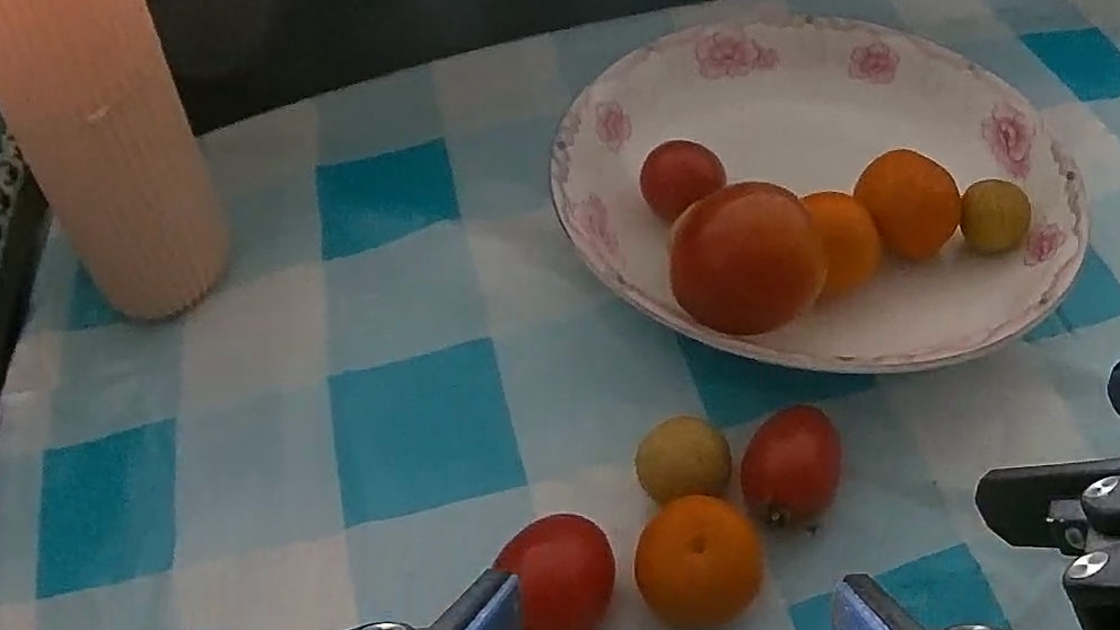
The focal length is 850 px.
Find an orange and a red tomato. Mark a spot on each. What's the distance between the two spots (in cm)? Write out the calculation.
Orange: pixel (700, 569), depth ≈ 19.6 cm
Red tomato: pixel (562, 563), depth ≈ 19.5 cm
Offset across the image ≈ 3.2 cm
Depth offset = 19.6 - 19.5 = 0.1 cm
Distance = √(offset across the image² + depth offset²) = √(3.2² + 0.1²) = 3.2 cm
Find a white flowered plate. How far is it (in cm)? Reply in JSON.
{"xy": [801, 101], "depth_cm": 31.8}
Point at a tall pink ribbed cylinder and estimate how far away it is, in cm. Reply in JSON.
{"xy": [111, 111], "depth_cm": 19.9}
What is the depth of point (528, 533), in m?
0.200
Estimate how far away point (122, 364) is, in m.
0.253
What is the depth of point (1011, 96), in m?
0.290
